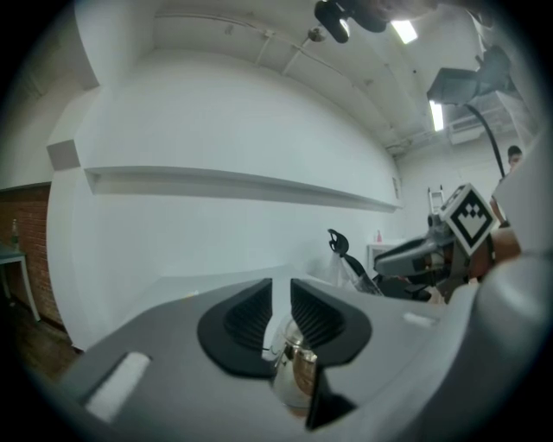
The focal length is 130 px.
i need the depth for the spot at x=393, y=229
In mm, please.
2514 mm
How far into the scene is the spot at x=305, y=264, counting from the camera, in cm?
122.3 cm
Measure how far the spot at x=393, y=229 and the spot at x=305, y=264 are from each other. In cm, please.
280.5 cm
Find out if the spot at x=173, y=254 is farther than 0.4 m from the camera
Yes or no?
Yes
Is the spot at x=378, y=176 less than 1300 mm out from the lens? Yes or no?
No
